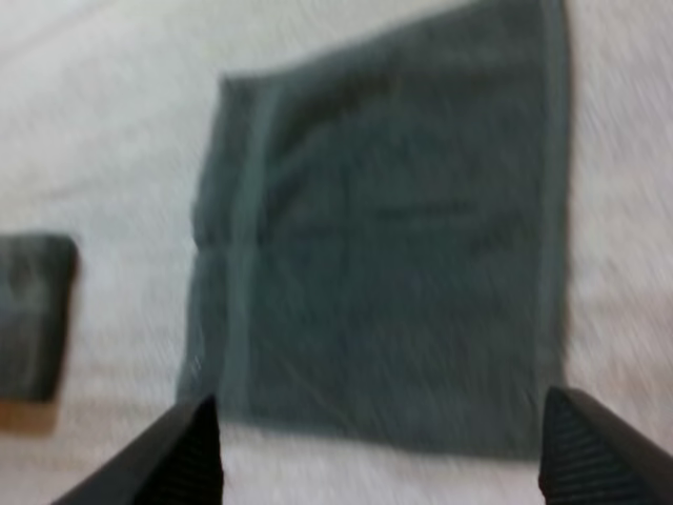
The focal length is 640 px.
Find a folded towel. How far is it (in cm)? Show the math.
Location: (33, 315)
Endpoints: (38, 235), (38, 400)
Size in the image = 400 − 235 = 165 px
Real size ≈ 14.7 cm
Depth = focal length × real size ÷ size in the image = 640 × 14.7 ÷ 165 = 57.0 cm
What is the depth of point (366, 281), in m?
0.419
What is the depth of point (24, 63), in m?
0.734
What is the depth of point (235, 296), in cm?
47.9
